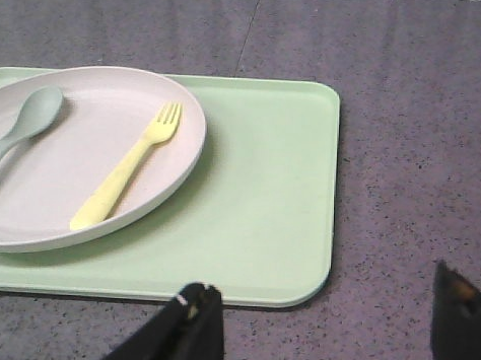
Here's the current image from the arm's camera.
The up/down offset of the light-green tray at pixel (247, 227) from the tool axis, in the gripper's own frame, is 3.8 in down.
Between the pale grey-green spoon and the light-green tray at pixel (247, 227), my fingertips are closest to the light-green tray.
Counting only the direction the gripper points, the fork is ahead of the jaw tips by 13.6 in.
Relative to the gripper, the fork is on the left.
